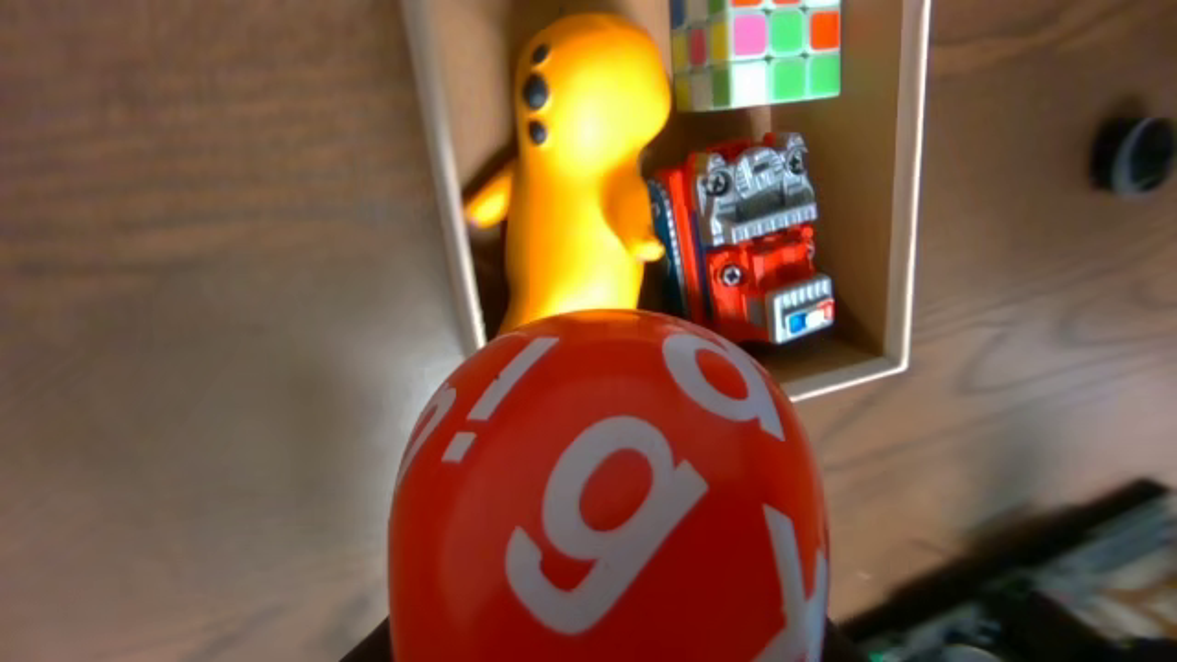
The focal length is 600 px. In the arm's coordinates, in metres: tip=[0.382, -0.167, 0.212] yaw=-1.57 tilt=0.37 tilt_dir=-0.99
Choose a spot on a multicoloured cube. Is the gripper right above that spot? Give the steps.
Multicoloured cube: at (754, 46)
Where the gripper would land: (455, 292)
Offset right in the picture ≈ 0.121 m
Offset up in the picture ≈ 0.110 m
Picture right, in the arm's axes = (cos(yaw), sin(yaw)) = (cos(-1.57), sin(-1.57)) = (0.001, -1.000)
Picture up, in the arm's axes = (-sin(yaw), cos(yaw)) = (1.000, 0.001)
Move = offset right × picture right + offset up × picture up = 0.121 × (0.001, -1.000) + 0.110 × (1.000, 0.001) = (0.110, -0.121) m
Goal = tip + move = (0.382, -0.167) + (0.110, -0.121) = (0.492, -0.288) m
Distance to move = √(0.110² + (-0.121)²) = 0.164 m
Lined up (within 0.02 m)? 0.164 ≥ 0.02, so no
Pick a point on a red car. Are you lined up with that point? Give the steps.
Red car: at (749, 291)
Where the gripper would land: (455, 292)
Offset right in the picture ≈ 0.124 m
Offset up in the picture ≈ 0.007 m
Picture right, in the arm's axes = (cos(yaw), sin(yaw)) = (cos(-1.57), sin(-1.57)) = (0.001, -1.000)
Picture up, in the arm's axes = (-sin(yaw), cos(yaw)) = (1.000, 0.001)
Move = offset right × picture right + offset up × picture up = 0.124 × (0.001, -1.000) + 0.007 × (1.000, 0.001) = (0.007, -0.124) m
Goal = tip + move = (0.382, -0.167) + (0.007, -0.124) = (0.389, -0.291) m
Distance to move = √(0.007² + (-0.124)²) = 0.124 m
Lined up (within 0.02 m)? 0.124 ≥ 0.02, so no
